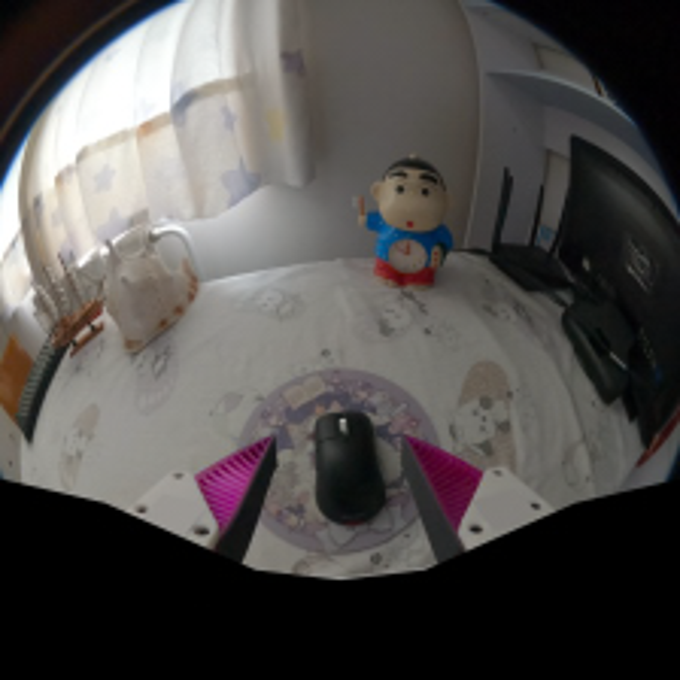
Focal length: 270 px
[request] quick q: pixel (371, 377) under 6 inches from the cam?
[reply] Nope.
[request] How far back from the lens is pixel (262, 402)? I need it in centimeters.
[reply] 31.5 centimeters.
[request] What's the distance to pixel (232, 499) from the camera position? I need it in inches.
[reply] 3.3 inches.
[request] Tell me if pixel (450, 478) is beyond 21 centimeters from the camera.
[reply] Nope.
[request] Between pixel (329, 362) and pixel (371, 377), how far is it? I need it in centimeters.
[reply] 6.0 centimeters.
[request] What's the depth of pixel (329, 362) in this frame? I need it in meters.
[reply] 0.353 meters.
